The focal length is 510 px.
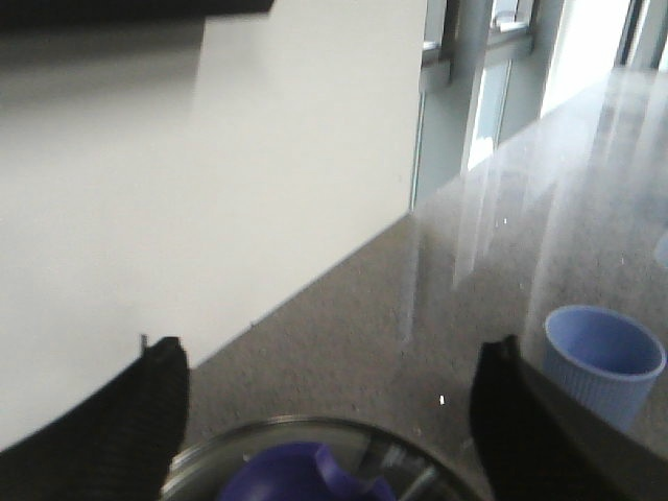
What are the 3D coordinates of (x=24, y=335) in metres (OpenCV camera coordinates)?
(-0.206, 0.070, 0.345)

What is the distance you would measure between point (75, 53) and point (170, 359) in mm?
288

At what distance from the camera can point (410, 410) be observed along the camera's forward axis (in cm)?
45.7

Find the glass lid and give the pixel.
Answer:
(355, 436)

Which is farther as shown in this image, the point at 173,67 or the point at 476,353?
the point at 476,353

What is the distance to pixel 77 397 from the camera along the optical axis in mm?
393

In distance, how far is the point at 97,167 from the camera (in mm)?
353

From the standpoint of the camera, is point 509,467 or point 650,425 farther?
point 650,425

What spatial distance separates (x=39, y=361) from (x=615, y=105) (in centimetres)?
163.2

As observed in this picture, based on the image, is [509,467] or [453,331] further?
[453,331]

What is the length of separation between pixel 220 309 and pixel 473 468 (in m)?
0.260

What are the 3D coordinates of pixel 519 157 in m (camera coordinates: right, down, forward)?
(0.391, -0.154, 1.096)

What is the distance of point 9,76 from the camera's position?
29.5 centimetres

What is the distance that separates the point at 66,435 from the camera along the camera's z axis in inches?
2.79

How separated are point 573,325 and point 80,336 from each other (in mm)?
385

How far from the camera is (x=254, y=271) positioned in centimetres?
52.2

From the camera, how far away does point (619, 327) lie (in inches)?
16.30

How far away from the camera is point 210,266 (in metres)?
0.467
